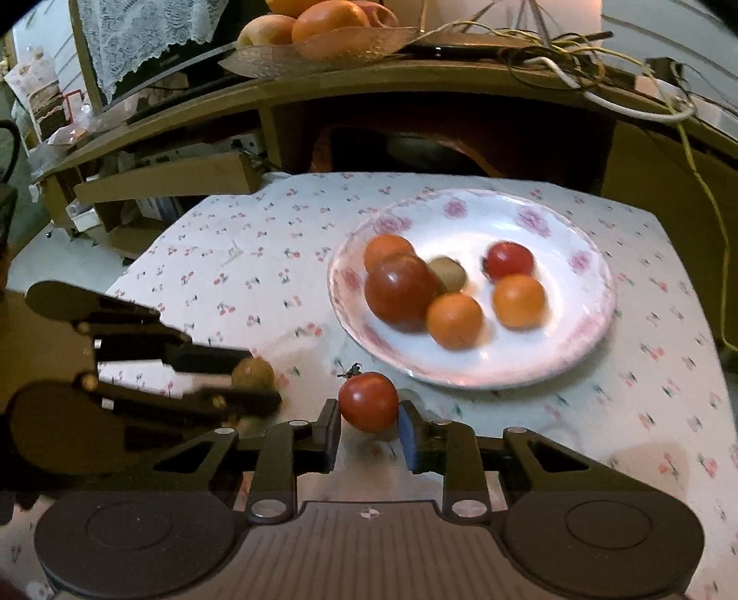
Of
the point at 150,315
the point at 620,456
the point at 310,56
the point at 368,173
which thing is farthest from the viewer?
the point at 368,173

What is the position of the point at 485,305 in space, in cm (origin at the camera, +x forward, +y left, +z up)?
(21.0, -7.2, 1.2)

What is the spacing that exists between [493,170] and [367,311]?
10.39 inches

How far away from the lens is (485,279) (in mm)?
224

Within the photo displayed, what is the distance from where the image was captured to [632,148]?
9.39 inches

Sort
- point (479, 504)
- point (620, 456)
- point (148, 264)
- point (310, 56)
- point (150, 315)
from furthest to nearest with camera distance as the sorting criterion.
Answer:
point (148, 264), point (310, 56), point (150, 315), point (620, 456), point (479, 504)

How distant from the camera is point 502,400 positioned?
0.562ft

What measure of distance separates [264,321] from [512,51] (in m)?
0.41

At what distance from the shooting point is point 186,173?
0.41m

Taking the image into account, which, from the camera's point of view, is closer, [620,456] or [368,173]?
[620,456]

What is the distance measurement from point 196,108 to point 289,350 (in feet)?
1.15

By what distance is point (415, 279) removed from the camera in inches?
7.23

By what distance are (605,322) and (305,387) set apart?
0.568 feet

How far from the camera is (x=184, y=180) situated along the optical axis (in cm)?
42.0

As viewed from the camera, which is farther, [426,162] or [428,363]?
[426,162]

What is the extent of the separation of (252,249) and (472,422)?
9.56 inches

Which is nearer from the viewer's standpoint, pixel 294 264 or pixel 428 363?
pixel 428 363

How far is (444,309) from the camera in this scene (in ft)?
0.58

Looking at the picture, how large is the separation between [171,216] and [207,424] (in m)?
0.71

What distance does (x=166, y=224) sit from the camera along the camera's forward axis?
26.61 inches

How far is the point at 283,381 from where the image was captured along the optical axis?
202mm

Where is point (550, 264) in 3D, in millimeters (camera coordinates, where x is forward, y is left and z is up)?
(217, -126, 43)

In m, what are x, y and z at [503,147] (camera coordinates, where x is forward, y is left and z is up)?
(0.356, -0.160, 0.216)
